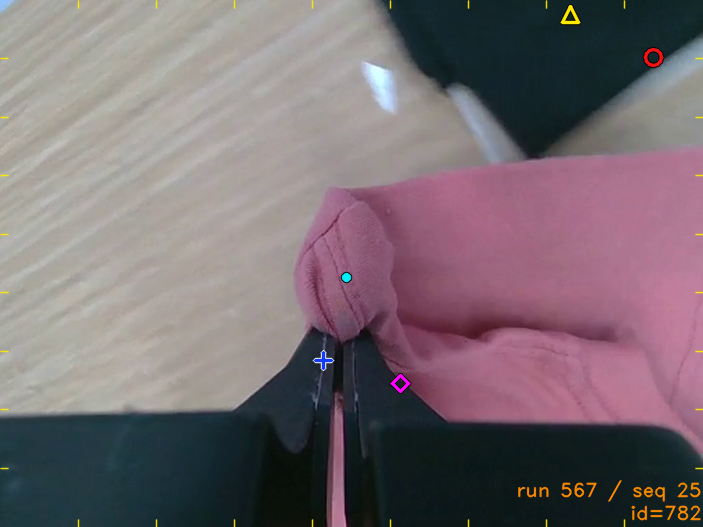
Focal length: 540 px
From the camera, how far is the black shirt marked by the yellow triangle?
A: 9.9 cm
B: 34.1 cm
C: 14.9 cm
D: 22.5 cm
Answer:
D
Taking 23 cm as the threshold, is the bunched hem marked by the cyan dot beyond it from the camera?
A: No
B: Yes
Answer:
A
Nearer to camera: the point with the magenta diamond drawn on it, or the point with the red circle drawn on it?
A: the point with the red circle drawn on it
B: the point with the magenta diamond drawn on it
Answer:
B
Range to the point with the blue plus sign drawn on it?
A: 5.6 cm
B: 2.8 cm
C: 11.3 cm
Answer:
C
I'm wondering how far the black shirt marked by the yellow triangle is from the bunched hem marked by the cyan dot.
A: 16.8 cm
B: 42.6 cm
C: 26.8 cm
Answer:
A
